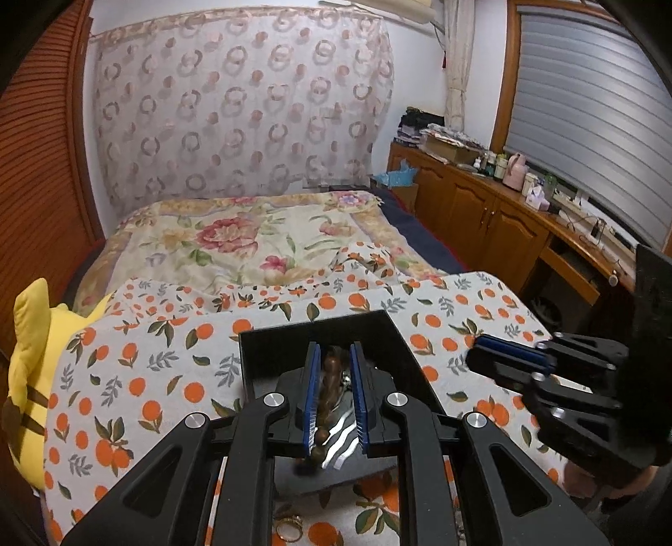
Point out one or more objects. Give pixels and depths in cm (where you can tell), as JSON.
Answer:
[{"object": "wooden cabinet", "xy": [483, 219], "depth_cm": 130.3}, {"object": "black open jewelry box", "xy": [319, 336]}, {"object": "yellow plush toy", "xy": [30, 357]}, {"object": "brown wooden bead bracelet", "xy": [328, 387]}]

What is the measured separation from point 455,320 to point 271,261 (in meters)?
0.657

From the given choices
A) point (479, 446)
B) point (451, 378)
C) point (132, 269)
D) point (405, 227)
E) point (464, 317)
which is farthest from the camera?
point (405, 227)

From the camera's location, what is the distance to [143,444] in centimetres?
14.5

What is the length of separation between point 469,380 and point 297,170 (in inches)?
77.34

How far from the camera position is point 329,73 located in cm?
142.1

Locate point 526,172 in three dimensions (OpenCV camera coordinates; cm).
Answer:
(120.4, -71.9, 118.6)

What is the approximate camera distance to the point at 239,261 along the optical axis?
815 millimetres

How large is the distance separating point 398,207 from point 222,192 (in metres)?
1.322

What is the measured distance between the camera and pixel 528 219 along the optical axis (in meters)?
1.032

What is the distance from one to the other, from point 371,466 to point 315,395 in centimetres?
13.5

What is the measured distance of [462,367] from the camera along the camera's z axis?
255mm

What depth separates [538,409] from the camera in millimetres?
89

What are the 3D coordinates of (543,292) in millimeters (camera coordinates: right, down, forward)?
(1351, 44, 1282)

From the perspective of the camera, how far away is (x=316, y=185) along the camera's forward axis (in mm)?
2004

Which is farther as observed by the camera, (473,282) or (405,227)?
(405,227)

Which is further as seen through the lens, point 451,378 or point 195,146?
point 195,146

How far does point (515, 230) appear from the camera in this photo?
1114 millimetres
